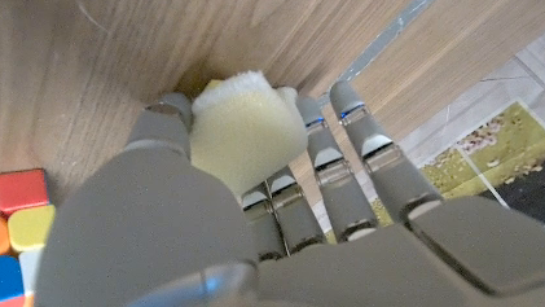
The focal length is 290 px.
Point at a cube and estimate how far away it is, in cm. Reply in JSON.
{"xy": [21, 184], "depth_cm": 13.3}
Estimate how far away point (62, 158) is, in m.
0.143
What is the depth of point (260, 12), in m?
0.124
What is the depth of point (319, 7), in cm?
13.7
